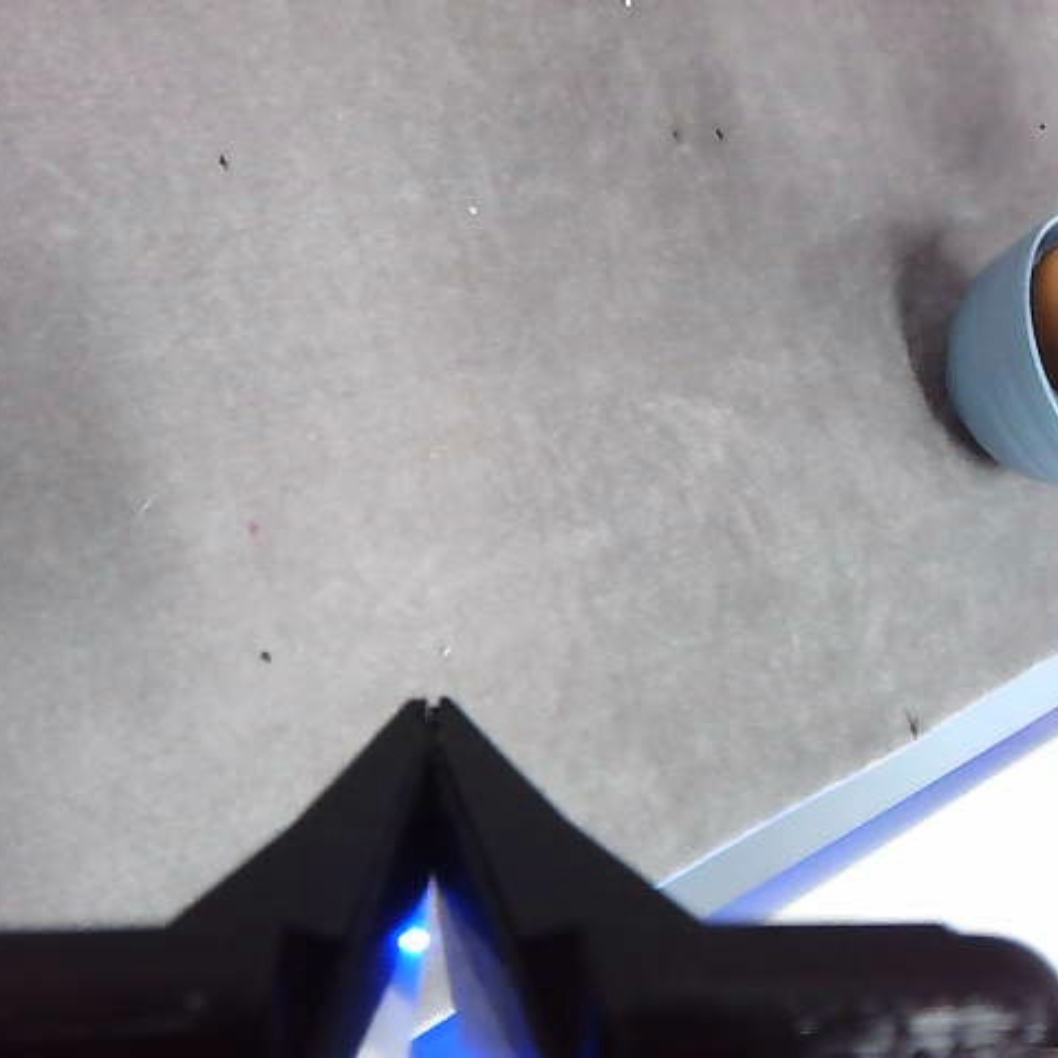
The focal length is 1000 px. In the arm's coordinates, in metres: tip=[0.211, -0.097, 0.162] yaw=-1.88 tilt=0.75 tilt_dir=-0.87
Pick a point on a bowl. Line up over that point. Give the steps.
Bowl: at (1015, 378)
Where the gripper would land: (161, 786)
Gap right in the picture ≈ 0.318 m
Gap up in the picture ≈ 0.157 m
Picture right, in the arm's axes = (cos(yaw), sin(yaw)) = (cos(-1.88), sin(-1.88)) = (-0.304, -0.953)
Picture up, in the arm's axes = (-sin(yaw), cos(yaw)) = (0.953, -0.304)
Move = gap right × picture right + gap up × picture up = 0.318 × (-0.304, -0.953) + 0.157 × (0.953, -0.304) = (0.053, -0.351) m
Goal = tip + move = (0.211, -0.097) + (0.053, -0.351) = (0.264, -0.448) m
Distance to move = √(0.053² + (-0.351)²) = 0.355 m
Lined up already (within 0.02 m)? 0.355 ≥ 0.02, so no
